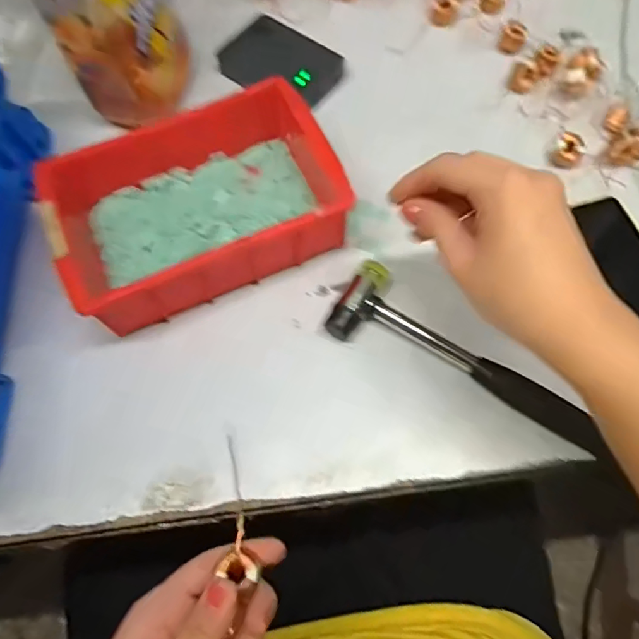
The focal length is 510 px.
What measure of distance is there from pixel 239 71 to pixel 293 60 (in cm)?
5.0

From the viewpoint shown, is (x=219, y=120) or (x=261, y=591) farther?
(x=219, y=120)

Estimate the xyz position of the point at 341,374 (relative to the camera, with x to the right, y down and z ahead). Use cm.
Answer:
(1.7, 4.1, 37.6)

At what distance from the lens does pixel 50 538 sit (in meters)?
0.326

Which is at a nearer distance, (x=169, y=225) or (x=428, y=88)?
(x=169, y=225)

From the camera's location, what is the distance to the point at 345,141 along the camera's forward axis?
0.441m

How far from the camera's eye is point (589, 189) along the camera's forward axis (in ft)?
1.311

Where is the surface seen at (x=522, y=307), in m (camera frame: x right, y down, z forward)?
(0.095, -0.005, 0.238)

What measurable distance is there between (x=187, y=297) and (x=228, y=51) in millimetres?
247

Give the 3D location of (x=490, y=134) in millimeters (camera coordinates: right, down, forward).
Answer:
(150, -163, 445)

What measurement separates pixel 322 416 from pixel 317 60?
319 millimetres

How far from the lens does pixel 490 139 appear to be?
0.444 metres

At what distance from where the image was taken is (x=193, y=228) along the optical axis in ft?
1.303

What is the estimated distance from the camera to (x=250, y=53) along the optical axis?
1.510 ft

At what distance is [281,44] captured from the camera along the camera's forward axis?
46.6 cm

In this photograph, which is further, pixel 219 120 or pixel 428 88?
pixel 428 88

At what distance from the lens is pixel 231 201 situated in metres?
0.413

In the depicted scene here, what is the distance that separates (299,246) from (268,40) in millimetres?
226

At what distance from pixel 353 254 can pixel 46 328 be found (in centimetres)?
23.7

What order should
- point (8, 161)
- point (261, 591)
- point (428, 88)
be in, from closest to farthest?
point (261, 591)
point (8, 161)
point (428, 88)

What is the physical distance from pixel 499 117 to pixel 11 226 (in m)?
0.406

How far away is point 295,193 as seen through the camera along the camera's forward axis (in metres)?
0.409

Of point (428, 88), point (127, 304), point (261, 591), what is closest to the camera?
point (261, 591)
